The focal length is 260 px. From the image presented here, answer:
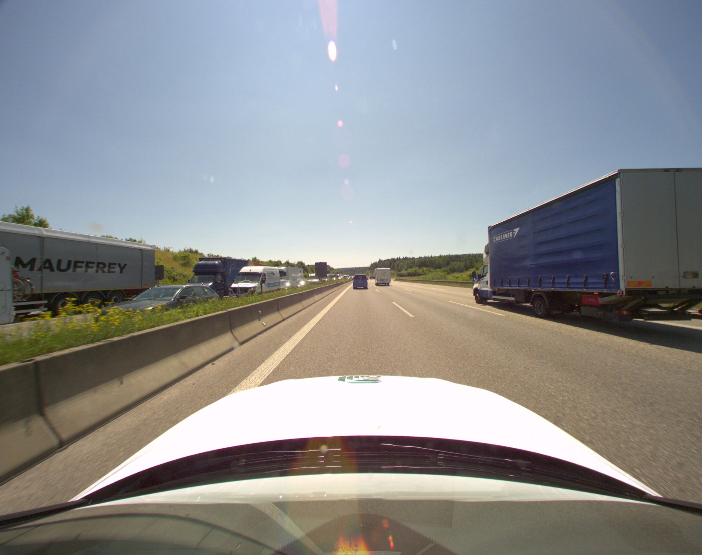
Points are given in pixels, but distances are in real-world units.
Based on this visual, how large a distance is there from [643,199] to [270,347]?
8732 millimetres

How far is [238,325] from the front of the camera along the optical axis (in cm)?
627

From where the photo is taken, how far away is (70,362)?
2.63 meters

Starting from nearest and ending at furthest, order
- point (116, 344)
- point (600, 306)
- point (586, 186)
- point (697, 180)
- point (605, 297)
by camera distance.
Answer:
point (116, 344)
point (697, 180)
point (586, 186)
point (605, 297)
point (600, 306)

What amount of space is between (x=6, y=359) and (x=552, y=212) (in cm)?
1160

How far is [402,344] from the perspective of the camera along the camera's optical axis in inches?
229

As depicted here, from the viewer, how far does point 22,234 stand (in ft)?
35.9

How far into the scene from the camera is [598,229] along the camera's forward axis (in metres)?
6.90

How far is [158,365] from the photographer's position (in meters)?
3.70

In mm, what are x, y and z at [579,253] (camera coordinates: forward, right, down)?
(7485, 6363, -628)

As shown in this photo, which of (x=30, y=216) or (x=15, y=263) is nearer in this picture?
(x=15, y=263)

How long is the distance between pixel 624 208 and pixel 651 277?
171 centimetres

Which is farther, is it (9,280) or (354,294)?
(354,294)

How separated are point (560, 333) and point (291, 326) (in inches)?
285

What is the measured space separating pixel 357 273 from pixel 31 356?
29.9 meters

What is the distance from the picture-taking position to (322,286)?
20.7 meters

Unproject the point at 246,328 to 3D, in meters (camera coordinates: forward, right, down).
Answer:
(6.53, -2.71, 1.29)

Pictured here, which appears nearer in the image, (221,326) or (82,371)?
(82,371)

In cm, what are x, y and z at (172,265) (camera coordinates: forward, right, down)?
(3869, -2701, -145)

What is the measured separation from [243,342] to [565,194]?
32.7 ft

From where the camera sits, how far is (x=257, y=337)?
659 cm

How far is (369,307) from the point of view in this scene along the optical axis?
12783 mm

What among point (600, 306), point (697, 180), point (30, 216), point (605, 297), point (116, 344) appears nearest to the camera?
point (116, 344)
